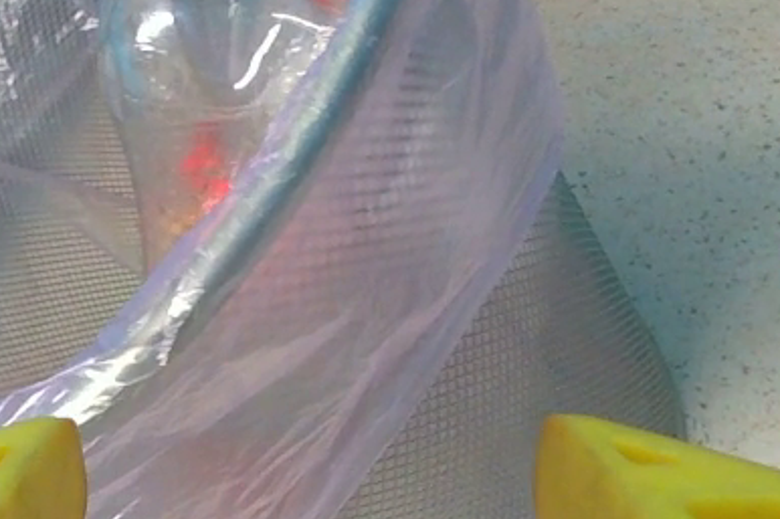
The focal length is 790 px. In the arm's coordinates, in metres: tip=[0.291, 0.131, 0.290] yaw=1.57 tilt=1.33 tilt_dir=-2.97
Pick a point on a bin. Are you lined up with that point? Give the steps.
Bin: pixel (455, 338)
Spot straight below the gripper: below the image
Offset right in the image ≈ -0.006 m
Offset up in the image ≈ 0.056 m
Image right, in the arm's axes = (cos(yaw), sin(yaw)) = (cos(1.57), sin(1.57)) = (0.001, 1.000)
Image up, in the arm's axes = (-sin(yaw), cos(yaw)) = (-1.000, 0.001)
Move = offset right × image right + offset up × image up = -0.006 × (0.001, 1.000) + 0.056 × (-1.000, 0.001) = (-0.056, -0.006) m
New position = tip + move = (0.291, 0.131) + (-0.056, -0.006) = (0.235, 0.125) m
Length of the move = √((-0.056)² + (-0.006)²) = 0.056 m
Lined up (within 0.02 m)? 0.056 ≥ 0.02, so no
